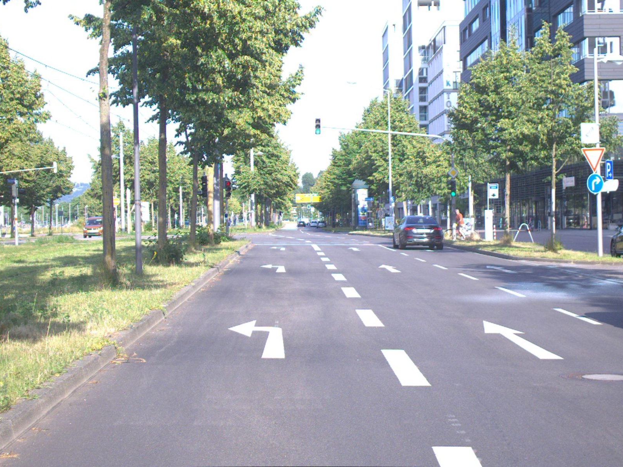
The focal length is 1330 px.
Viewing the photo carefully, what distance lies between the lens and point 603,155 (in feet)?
132

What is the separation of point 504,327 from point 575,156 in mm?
27748

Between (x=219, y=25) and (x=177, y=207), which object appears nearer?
(x=219, y=25)

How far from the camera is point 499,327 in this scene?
17905 mm

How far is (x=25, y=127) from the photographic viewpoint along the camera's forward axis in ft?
202

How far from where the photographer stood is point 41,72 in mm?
63502

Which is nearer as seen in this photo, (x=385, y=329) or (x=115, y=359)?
(x=115, y=359)

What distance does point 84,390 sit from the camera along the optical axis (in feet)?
36.2

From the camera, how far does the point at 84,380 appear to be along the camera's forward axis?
11.1m

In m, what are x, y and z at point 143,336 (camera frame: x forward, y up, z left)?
(15.36, -1.18, 1.93)

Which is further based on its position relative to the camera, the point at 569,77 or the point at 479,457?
the point at 569,77

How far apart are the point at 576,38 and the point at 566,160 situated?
13.1ft

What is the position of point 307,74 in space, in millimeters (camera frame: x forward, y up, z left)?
(54389, 6463, 184)

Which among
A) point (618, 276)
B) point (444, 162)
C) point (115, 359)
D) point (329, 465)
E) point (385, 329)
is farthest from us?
point (444, 162)

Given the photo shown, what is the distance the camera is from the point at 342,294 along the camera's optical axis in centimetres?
2469

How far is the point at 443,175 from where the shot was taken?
2919 inches

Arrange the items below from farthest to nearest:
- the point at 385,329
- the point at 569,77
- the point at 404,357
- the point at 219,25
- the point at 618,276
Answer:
the point at 569,77, the point at 618,276, the point at 219,25, the point at 385,329, the point at 404,357

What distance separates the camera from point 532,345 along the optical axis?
1548cm

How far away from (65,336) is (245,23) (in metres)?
10.2

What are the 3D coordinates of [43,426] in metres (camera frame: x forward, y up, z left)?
(9.31, -1.34, 1.87)

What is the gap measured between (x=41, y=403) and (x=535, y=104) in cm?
3631

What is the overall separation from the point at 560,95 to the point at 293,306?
24.6 m

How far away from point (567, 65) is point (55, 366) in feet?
116
